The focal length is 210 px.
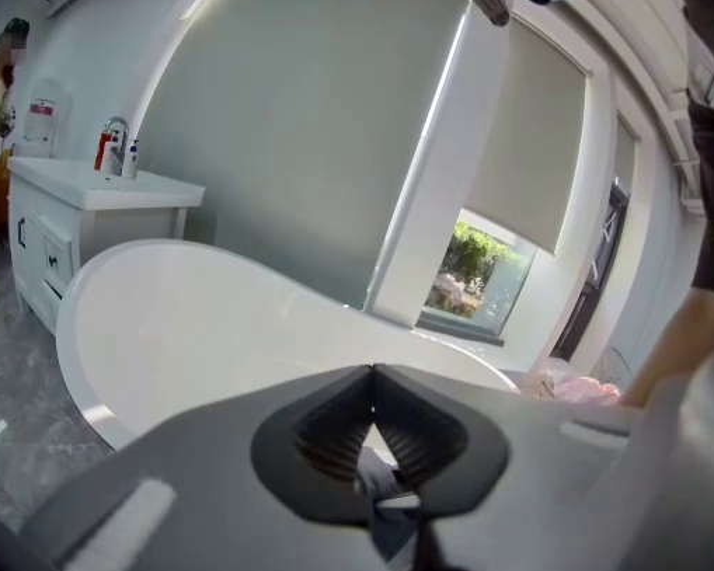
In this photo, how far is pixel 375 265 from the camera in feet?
3.167

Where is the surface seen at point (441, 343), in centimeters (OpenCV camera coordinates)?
(35.0, 24.7, 83.8)

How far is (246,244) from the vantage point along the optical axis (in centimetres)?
91.6

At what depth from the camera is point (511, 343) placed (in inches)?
46.43

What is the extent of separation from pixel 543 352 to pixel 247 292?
150.6 cm

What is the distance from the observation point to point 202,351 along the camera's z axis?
0.548 meters

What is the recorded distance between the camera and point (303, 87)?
0.699m

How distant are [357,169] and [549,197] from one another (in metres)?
1.084

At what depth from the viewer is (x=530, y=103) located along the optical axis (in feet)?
2.210

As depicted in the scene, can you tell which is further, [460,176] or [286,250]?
[286,250]

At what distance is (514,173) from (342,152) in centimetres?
86.4

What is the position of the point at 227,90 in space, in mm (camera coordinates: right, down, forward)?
(-644, -913, 678)

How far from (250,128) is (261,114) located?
0.270 feet

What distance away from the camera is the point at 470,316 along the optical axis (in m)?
1.295

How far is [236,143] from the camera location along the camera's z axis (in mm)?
770

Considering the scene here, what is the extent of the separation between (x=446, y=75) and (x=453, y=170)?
54.2cm

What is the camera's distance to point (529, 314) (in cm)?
108.5

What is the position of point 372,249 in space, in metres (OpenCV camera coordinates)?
(0.070, -0.166, 0.940)

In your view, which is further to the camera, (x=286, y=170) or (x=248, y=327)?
(x=286, y=170)

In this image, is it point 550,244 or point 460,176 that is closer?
point 460,176

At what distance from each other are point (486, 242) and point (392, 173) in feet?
2.439
